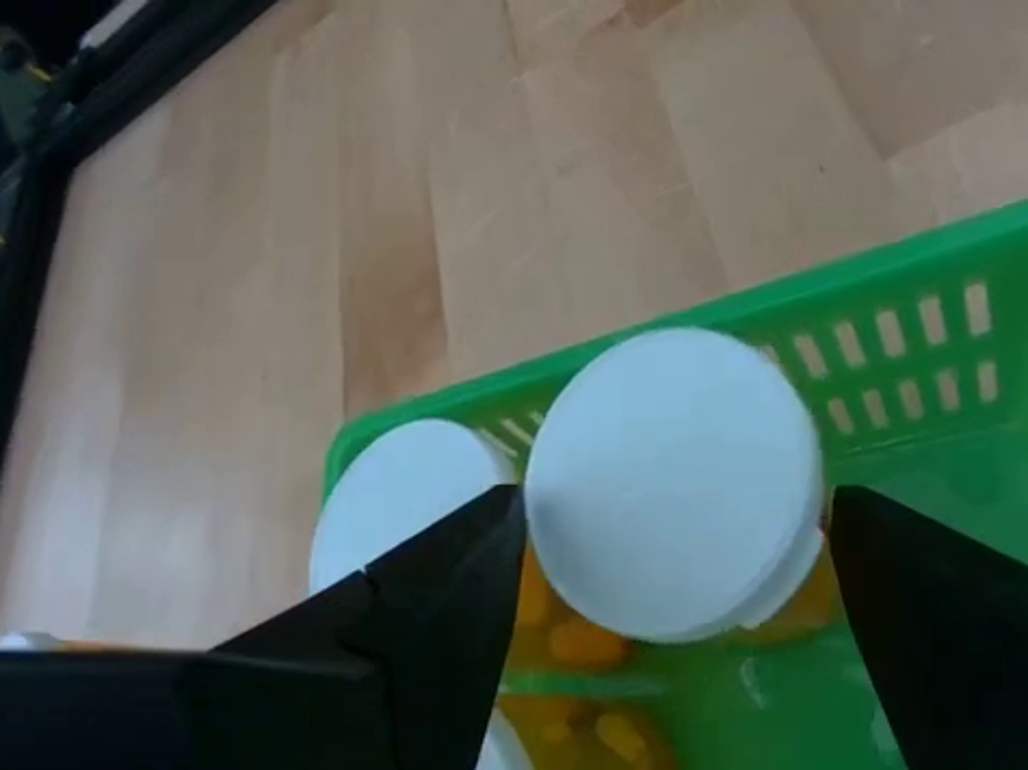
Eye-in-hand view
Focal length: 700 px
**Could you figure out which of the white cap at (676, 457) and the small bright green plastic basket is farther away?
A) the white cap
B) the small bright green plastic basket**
B

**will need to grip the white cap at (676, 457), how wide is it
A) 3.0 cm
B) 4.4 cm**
B

